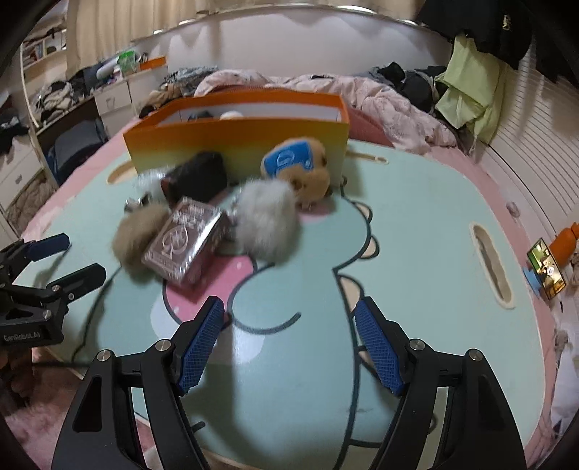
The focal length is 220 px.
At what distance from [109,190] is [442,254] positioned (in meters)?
0.378

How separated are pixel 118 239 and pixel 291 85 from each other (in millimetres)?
612

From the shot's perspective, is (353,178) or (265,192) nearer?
(265,192)

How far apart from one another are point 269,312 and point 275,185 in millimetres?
80

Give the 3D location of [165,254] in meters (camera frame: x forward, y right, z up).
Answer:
(0.122, -0.075, -0.007)

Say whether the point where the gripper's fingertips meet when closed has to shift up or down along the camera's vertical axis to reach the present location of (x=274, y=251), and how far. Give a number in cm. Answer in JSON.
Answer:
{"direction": "up", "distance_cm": 3.1}

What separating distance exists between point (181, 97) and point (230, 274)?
4.592ft

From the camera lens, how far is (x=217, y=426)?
7.9 centimetres

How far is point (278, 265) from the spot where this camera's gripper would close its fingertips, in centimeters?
2.7

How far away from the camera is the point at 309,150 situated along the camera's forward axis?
15.0 cm

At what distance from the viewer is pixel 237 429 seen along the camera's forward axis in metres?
0.079

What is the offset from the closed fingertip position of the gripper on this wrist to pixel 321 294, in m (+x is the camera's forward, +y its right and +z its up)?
(0.000, 0.019, 0.006)

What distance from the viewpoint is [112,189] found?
219 mm

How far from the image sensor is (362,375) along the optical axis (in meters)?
0.097

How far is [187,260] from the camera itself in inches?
4.77

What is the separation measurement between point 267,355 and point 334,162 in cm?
15.5

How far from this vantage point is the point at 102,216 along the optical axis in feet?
0.611

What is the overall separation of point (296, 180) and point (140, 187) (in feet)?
0.496

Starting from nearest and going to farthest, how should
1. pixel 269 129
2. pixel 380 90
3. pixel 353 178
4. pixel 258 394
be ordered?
1. pixel 258 394
2. pixel 269 129
3. pixel 353 178
4. pixel 380 90

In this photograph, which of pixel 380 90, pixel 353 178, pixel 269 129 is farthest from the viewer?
pixel 380 90

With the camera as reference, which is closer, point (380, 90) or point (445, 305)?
point (445, 305)

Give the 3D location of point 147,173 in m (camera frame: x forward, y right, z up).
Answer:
(0.177, -0.136, 0.068)

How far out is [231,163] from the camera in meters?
0.190

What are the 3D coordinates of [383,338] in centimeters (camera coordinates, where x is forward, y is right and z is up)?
(7.8, 3.8, -3.8)

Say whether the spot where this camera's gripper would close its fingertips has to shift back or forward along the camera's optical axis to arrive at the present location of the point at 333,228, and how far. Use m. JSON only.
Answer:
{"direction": "forward", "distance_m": 0.037}

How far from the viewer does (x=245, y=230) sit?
0.446 feet
